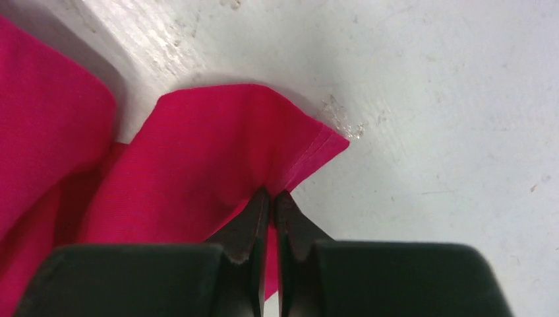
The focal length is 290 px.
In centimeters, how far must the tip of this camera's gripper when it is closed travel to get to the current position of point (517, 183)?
13.3

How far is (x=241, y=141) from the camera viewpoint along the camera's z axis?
12.0 centimetres

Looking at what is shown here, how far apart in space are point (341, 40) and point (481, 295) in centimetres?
10.0

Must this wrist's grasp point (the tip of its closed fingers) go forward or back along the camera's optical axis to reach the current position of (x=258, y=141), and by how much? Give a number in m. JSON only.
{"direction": "back", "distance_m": 0.026}

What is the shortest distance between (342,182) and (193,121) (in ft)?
0.263

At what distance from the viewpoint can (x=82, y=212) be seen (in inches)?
4.21

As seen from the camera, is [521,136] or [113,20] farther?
[521,136]

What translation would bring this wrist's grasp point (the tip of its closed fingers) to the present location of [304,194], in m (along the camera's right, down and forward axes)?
(0.017, 0.001, 0.000)

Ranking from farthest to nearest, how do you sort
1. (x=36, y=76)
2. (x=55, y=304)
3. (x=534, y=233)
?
1. (x=534, y=233)
2. (x=36, y=76)
3. (x=55, y=304)

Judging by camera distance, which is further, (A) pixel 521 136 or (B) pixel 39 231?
(A) pixel 521 136

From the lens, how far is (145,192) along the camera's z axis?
0.337 feet

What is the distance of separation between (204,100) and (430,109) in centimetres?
9.8

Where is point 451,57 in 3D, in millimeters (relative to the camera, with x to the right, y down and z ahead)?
(71, -41, 116)

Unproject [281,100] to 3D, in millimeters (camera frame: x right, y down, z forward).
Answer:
(2, -24, 119)

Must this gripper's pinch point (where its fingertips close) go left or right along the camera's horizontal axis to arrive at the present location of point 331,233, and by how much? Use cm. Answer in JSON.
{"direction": "right", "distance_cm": 3.4}

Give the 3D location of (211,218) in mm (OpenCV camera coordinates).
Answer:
(-28, 26, 120)

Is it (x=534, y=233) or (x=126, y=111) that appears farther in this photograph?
(x=534, y=233)

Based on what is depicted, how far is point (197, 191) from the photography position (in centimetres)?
11.3

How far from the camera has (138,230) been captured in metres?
0.103

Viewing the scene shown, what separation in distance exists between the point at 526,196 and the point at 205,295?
195mm

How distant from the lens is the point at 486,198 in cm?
15.8

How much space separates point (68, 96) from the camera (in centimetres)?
9.0

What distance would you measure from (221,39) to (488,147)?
0.135 meters

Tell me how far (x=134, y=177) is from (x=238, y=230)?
45mm

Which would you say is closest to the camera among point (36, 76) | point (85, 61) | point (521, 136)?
point (36, 76)

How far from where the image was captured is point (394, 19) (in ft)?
0.352

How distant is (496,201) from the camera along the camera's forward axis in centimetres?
15.9
